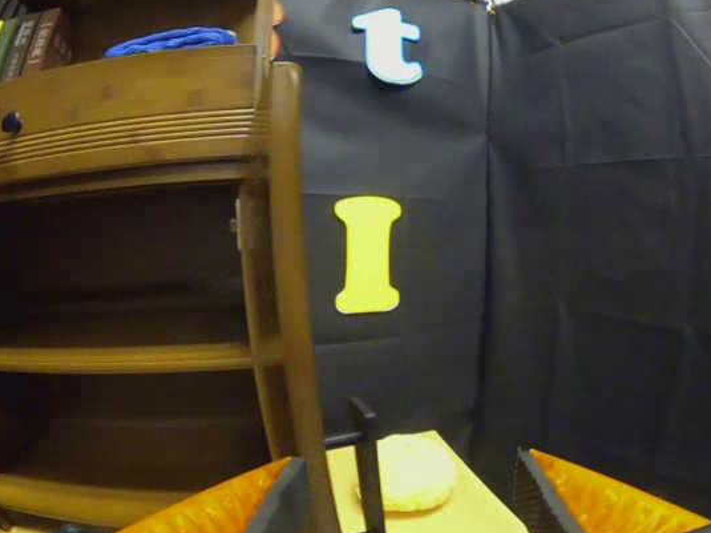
Q: Which would the camera see as farther away: the point at (326,382) or the point at (577,92)?
A: Farther: the point at (326,382)
Q: Between the point at (471,239) and the point at (585,101), which is at greater depth?
A: The point at (471,239) is the more distant one.
Q: Please report the distance between the lens and the point at (378,225). Give it in cm.
A: 103.6 centimeters or so.
Q: how far away is the point at (481,380) from the camera in this shot
Give it in cm.
A: Roughly 118.1 centimeters.
